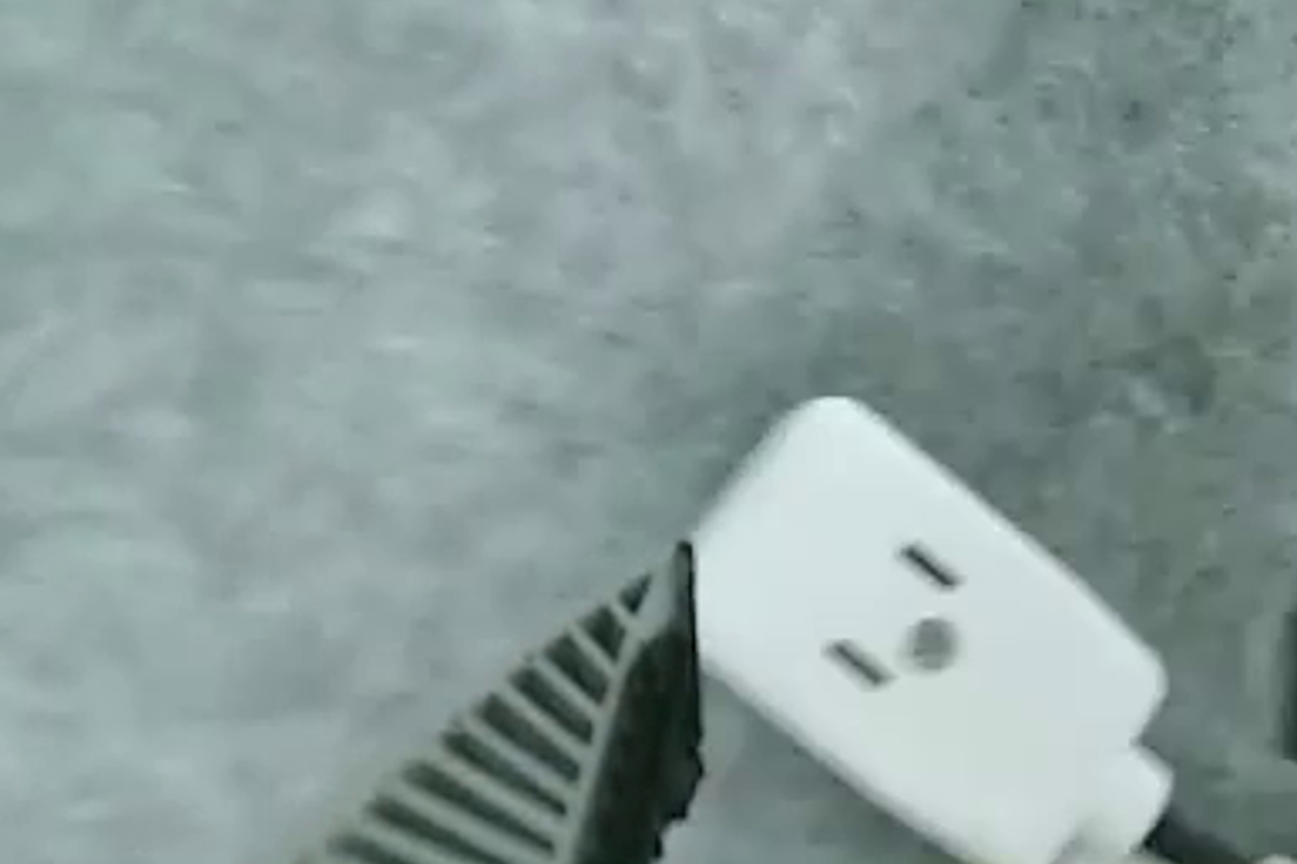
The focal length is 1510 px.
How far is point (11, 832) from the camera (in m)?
0.148
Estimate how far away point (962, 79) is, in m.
0.179
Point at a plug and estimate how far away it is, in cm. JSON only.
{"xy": [878, 610], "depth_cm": 14.7}
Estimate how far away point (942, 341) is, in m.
0.176
